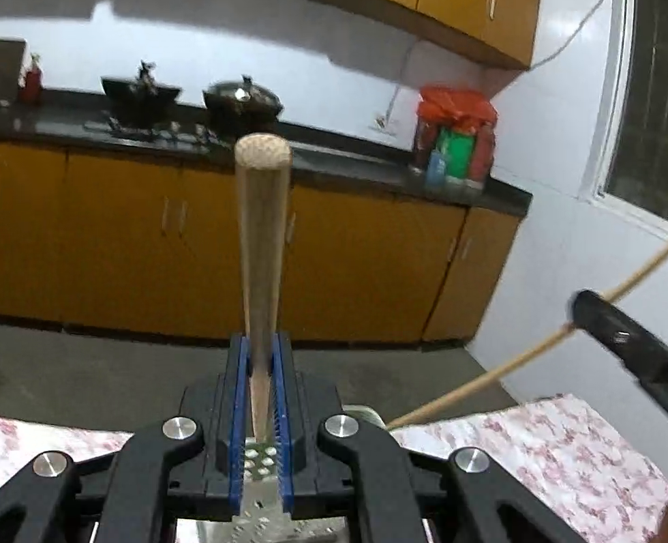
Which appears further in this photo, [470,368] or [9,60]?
[470,368]

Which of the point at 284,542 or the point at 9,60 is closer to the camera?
the point at 284,542

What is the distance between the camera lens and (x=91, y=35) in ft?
4.51

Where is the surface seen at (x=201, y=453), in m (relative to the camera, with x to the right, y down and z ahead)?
(-0.025, 0.037, 0.075)

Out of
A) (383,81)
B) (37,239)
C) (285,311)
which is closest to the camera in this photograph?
(37,239)

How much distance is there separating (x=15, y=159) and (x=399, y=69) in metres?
1.80

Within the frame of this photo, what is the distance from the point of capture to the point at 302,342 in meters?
1.76

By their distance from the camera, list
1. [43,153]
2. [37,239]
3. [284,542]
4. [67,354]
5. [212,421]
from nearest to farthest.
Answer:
[212,421], [284,542], [43,153], [37,239], [67,354]

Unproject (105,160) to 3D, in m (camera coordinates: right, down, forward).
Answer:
(-0.710, -0.347, 1.151)

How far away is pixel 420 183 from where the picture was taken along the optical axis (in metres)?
1.79

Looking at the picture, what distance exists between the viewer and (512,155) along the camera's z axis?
6.563 feet

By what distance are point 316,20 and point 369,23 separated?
0.28 m

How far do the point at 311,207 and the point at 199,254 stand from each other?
0.43 m

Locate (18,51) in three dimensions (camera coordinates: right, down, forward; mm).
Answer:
(-1314, -939, 1236)

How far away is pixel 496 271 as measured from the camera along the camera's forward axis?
6.580ft

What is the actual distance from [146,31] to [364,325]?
5.248 ft

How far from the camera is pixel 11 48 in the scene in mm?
1216

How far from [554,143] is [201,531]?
2.02 meters

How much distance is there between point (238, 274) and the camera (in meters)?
1.49

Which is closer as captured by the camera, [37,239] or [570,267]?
[37,239]

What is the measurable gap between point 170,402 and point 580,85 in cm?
213.9

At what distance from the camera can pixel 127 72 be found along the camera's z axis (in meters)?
1.51

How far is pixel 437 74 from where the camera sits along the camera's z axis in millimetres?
2066
